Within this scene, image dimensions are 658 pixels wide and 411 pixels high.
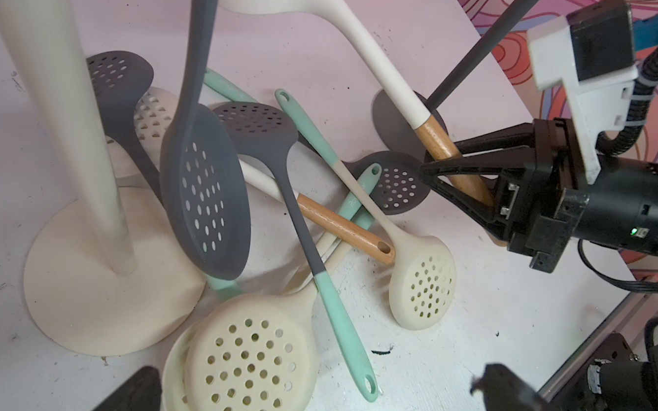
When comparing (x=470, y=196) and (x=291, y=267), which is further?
(x=291, y=267)

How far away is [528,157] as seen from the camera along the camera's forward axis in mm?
227

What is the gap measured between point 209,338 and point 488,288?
368mm

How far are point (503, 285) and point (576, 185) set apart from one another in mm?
295

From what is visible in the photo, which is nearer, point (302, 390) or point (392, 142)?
point (302, 390)

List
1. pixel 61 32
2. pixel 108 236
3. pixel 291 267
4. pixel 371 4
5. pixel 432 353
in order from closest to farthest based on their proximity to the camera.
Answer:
1. pixel 61 32
2. pixel 108 236
3. pixel 291 267
4. pixel 432 353
5. pixel 371 4

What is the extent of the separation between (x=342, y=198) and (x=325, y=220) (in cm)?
8.0

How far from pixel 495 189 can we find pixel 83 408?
35.0cm

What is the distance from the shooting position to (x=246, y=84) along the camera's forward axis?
425mm

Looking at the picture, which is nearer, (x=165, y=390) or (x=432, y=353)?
(x=165, y=390)

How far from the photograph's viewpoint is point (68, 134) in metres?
0.12

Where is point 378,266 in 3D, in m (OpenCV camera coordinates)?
(0.059, 0.068, 0.399)

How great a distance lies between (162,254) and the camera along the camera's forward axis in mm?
304

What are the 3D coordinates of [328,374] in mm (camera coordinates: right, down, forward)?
(-1, 155, 327)

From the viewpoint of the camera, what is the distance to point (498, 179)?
255 millimetres

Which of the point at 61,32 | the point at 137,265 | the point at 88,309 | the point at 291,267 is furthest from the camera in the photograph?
the point at 291,267

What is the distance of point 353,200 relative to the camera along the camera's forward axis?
0.38 meters

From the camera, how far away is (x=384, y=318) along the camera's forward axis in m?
0.38

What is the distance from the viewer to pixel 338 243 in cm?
35.8

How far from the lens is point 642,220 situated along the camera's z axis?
218 millimetres

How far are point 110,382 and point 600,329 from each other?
2.101ft

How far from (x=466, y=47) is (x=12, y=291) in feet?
2.56

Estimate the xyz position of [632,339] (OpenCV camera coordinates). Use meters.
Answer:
(0.477, 0.198, 0.536)
